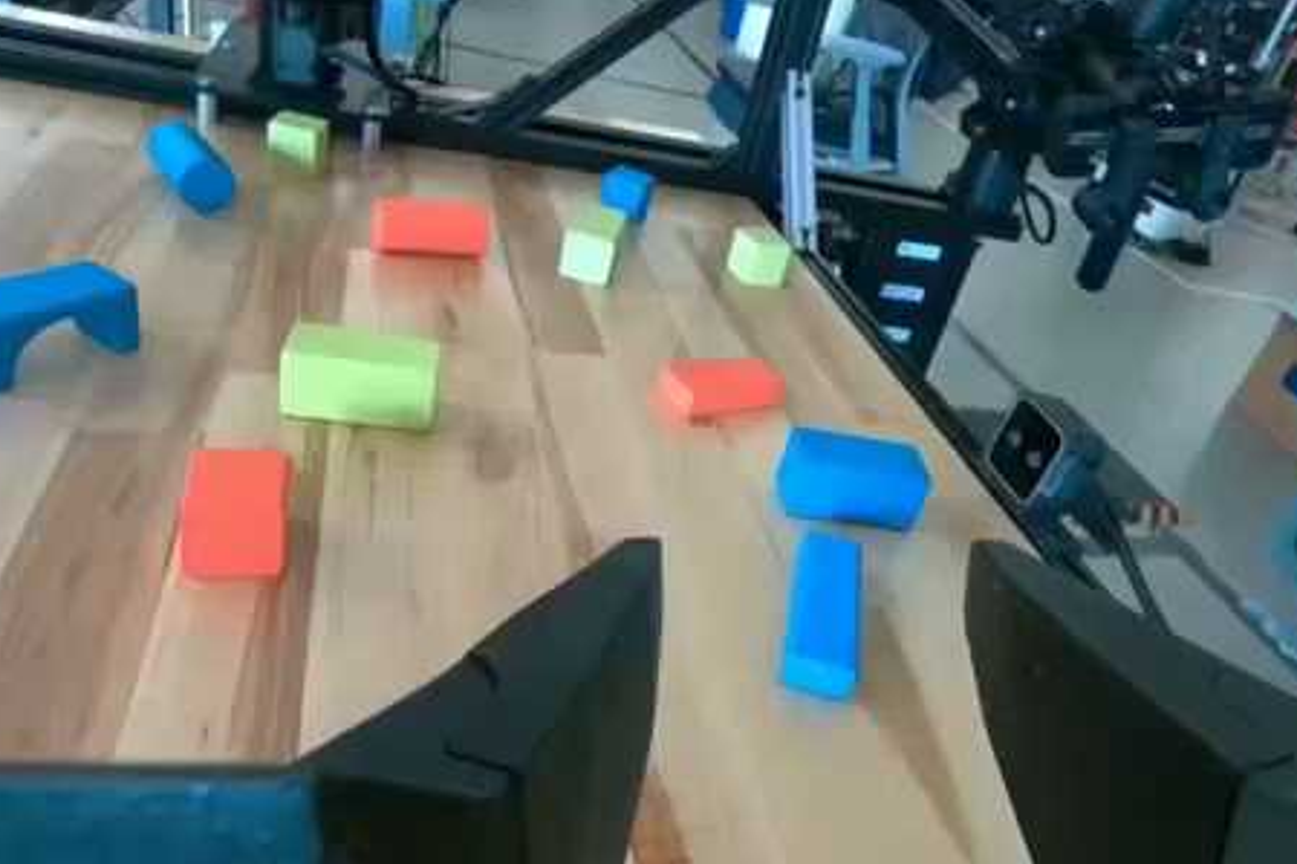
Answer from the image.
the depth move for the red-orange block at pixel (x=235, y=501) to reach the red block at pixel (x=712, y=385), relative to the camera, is farther
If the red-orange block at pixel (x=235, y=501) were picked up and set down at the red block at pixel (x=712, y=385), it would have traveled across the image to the right.
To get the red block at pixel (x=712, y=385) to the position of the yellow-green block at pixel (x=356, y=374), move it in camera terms 14 cm to the left, 0 cm up and 10 cm back.
